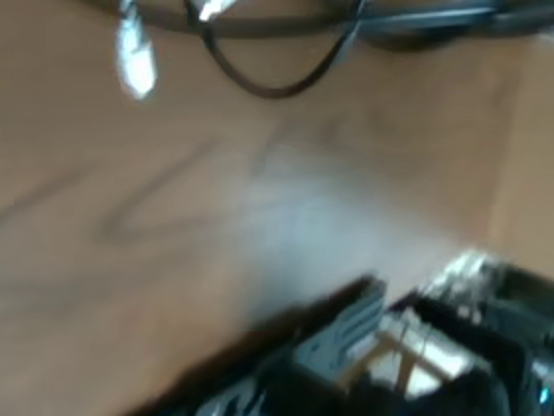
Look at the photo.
Quick one: depth of pixel column 487, row 342?
a. 210 centimetres
b. 122 centimetres
c. 364 centimetres
a
I'd like the distance from the camera to pixel column 535, row 200.
a. 53 centimetres
b. 170 centimetres
c. 29 centimetres
d. 95 centimetres
d
I'd like to know which is nearer the camera: pixel column 549, row 213 or pixel column 168, row 137.
a. pixel column 549, row 213
b. pixel column 168, row 137
b
Find the real distance, not the image one, between pixel column 549, row 213 and pixel column 75, row 405.
a. 244 centimetres
b. 41 centimetres
c. 74 centimetres
d. 135 centimetres
c
Pixel column 75, row 405 or pixel column 393, row 99, which one's closer?
a. pixel column 75, row 405
b. pixel column 393, row 99
a
Find the depth of pixel column 340, row 204.
a. 62 centimetres
b. 15 centimetres
c. 30 centimetres
d. 129 centimetres
a
How far from pixel column 487, row 342 is pixel column 168, row 137?
a. 52 centimetres
b. 27 centimetres
c. 100 centimetres
d. 191 centimetres
d
